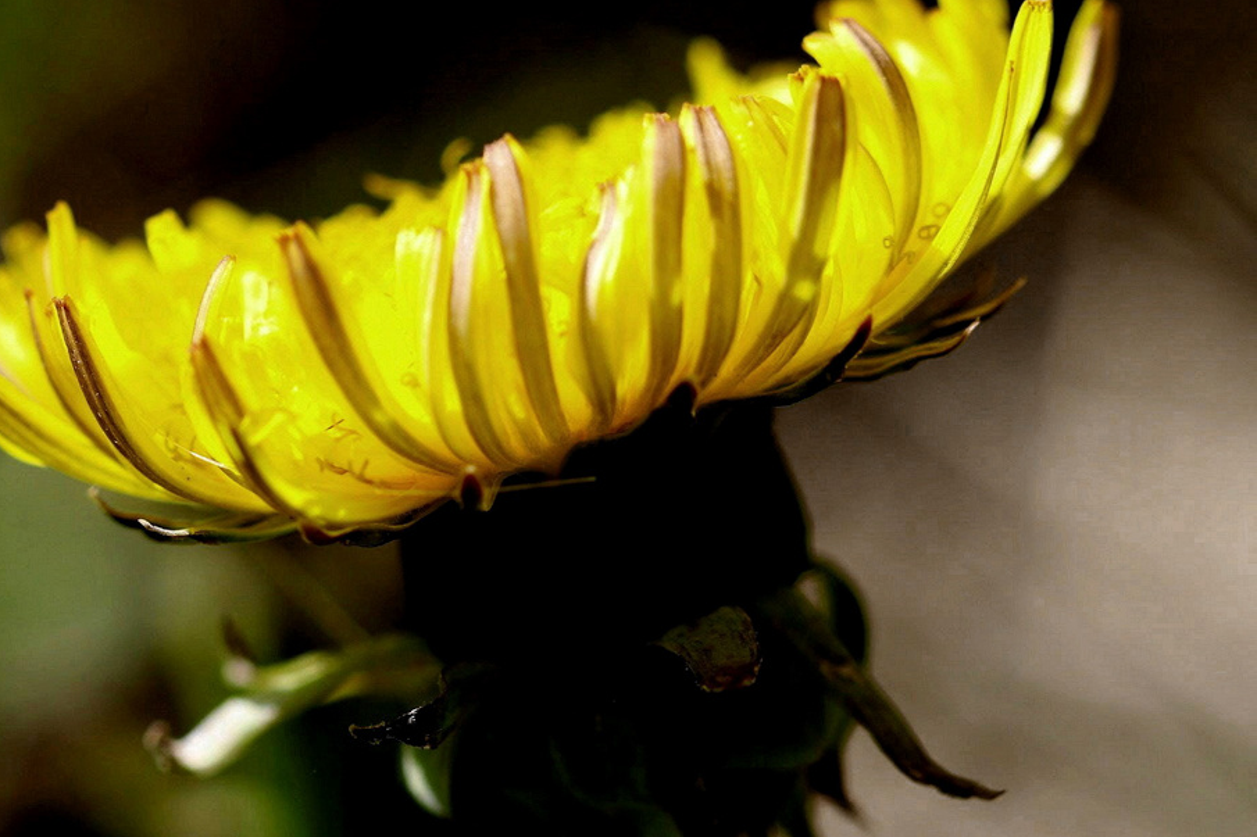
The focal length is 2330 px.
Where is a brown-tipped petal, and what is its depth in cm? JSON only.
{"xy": [988, 164], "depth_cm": 7.4}
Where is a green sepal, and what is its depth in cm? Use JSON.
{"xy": [861, 691], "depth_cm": 8.1}
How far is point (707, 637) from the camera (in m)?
0.08
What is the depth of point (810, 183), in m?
0.07
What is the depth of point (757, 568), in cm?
8.3
